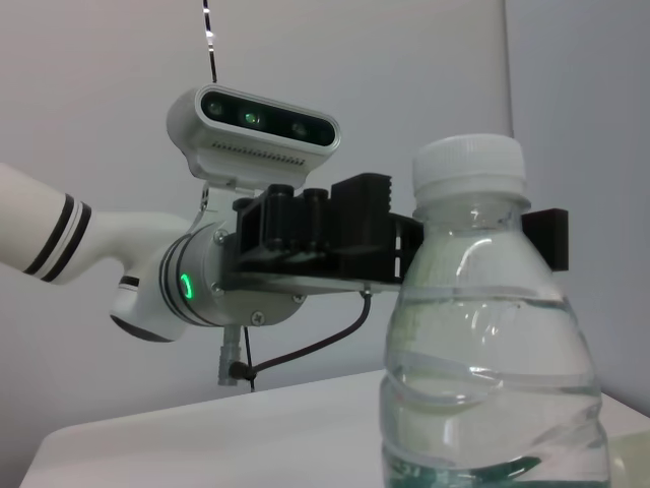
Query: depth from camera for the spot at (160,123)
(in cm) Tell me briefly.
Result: The camera depth at the spot at (160,123) is 71.9 cm.
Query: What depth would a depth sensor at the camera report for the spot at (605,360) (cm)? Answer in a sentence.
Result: From the viewpoint of this photo, the spot at (605,360) is 67.7 cm away.
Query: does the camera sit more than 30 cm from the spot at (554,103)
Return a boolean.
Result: True
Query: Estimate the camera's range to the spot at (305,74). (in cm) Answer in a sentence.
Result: Looking through the camera, the spot at (305,74) is about 74.5 cm away.
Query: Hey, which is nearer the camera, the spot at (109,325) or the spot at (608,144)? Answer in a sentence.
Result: Of the spot at (109,325) and the spot at (608,144), nearest the camera position is the spot at (608,144).
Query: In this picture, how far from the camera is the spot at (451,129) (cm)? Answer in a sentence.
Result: Measured from the camera, the spot at (451,129) is 78.2 cm away.
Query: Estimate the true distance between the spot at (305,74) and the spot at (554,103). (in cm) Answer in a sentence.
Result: The estimated distance from the spot at (554,103) to the spot at (305,74) is 29.2 cm.
